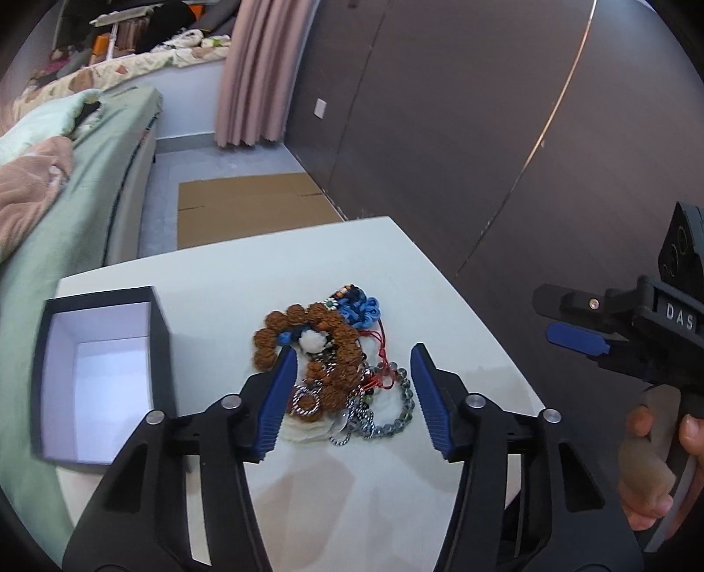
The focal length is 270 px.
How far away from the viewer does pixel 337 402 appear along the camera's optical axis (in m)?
0.171

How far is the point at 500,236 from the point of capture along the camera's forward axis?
1.934 feet

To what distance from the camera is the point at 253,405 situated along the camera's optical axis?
7.6cm

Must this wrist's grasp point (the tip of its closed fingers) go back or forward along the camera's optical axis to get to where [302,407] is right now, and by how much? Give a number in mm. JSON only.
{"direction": "forward", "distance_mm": 36}

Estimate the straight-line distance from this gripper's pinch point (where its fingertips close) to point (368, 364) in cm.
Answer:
10.0

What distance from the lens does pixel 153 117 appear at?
0.855 metres

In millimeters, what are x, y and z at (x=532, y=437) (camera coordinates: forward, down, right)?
(60, 48, 56)

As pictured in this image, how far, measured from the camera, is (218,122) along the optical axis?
1.203 metres

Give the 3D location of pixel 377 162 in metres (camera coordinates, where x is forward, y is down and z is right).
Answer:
(0.915, -0.438, 0.093)

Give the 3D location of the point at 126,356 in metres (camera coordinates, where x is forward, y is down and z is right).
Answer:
(0.155, 0.059, -0.182)

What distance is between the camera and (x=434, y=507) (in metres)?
0.147

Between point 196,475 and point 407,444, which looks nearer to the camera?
point 196,475

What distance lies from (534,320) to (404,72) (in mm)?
851

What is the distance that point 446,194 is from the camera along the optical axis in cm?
70.5

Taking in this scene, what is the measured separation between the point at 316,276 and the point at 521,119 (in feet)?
1.959

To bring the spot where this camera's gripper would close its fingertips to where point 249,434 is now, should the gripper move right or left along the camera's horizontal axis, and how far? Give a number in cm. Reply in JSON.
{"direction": "left", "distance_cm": 2.9}

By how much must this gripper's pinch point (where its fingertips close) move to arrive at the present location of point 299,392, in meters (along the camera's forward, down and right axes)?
(0.047, 0.042, -0.037)

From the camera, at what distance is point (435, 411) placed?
8.0 cm

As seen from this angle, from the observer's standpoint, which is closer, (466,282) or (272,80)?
(466,282)

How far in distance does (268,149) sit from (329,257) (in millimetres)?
1545

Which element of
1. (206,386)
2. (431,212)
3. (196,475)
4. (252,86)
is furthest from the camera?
(252,86)

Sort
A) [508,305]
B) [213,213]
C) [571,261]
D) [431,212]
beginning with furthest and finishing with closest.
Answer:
[213,213]
[431,212]
[508,305]
[571,261]

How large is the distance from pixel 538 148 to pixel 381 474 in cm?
65.6

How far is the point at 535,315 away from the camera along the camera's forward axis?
53.9 cm

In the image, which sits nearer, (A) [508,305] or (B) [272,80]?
(A) [508,305]

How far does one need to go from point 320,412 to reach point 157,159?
1707mm

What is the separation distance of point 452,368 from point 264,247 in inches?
9.16
